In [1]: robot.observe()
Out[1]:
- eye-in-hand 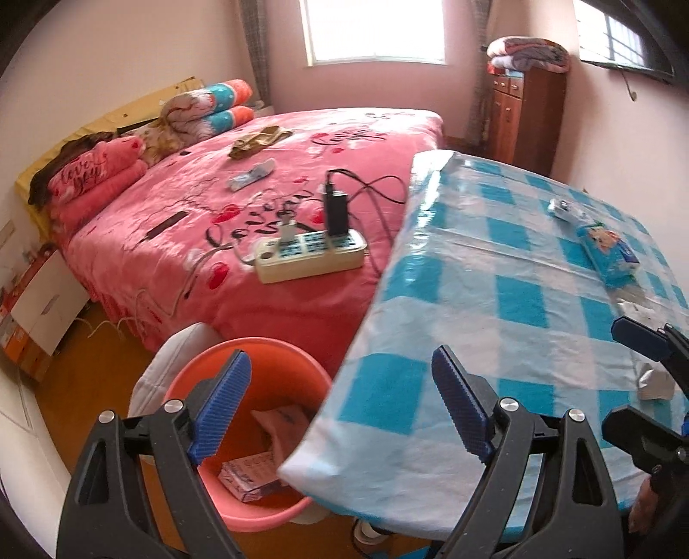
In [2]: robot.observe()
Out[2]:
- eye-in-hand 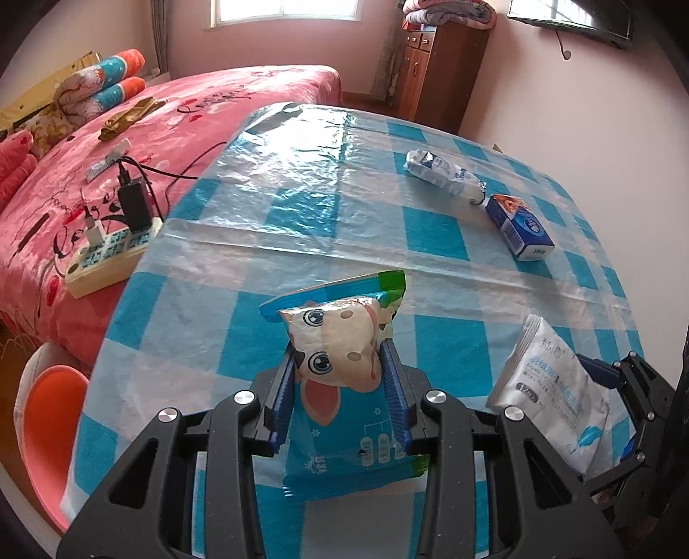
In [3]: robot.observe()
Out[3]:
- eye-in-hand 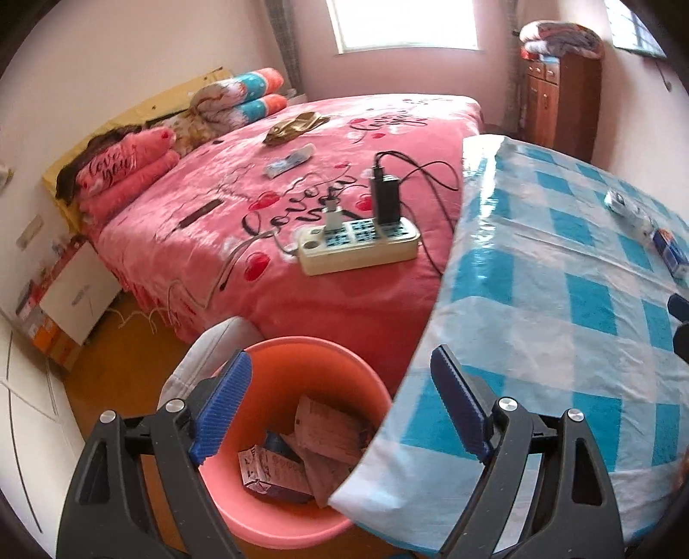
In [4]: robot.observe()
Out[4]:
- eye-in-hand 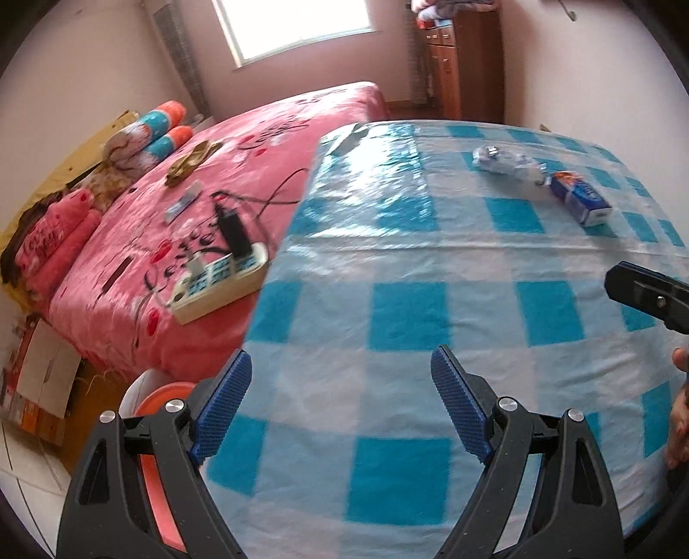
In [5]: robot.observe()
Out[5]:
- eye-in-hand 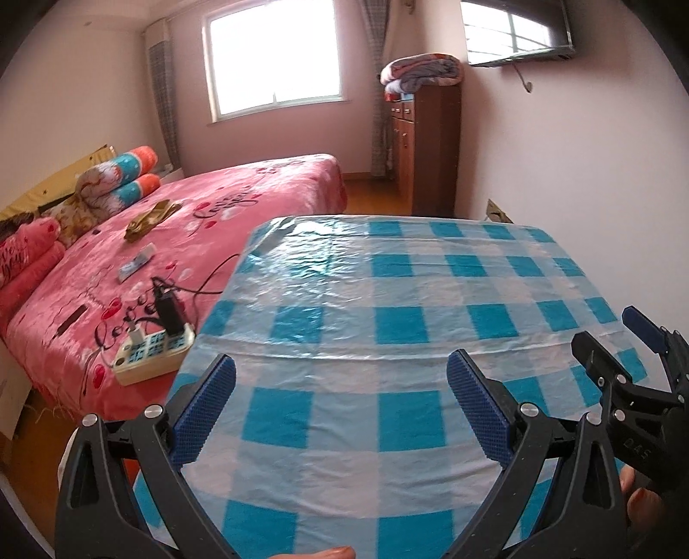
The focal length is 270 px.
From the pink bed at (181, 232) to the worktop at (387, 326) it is 0.83 m.
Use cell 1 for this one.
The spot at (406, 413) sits 0.15 m from the camera.
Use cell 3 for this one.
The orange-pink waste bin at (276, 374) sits 0.29 m from the camera.
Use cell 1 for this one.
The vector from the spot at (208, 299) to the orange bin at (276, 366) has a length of 0.20 m.
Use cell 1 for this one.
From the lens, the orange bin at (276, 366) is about 0.30 m away.
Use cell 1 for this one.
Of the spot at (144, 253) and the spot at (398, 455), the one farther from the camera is the spot at (144, 253).
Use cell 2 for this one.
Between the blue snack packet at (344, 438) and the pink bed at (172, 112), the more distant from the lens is the pink bed.
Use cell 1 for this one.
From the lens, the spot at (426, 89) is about 1.97 m away.
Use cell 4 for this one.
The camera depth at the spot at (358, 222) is 0.25 m.
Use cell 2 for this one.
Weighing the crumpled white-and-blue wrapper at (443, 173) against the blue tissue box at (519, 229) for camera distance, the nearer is the blue tissue box.
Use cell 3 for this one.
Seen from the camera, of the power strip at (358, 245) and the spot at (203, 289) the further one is the spot at (203, 289).
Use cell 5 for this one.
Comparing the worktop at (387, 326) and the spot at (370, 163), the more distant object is the spot at (370, 163).
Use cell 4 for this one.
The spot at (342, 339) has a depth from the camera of 0.18 m.
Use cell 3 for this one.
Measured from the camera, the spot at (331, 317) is 0.33 m away.
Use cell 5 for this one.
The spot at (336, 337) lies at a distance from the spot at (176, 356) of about 0.27 m.
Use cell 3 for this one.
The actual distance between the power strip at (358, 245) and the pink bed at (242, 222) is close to 0.31 m.
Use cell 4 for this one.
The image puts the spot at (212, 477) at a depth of 0.12 m.
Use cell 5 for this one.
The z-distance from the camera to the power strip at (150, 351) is 0.34 m.
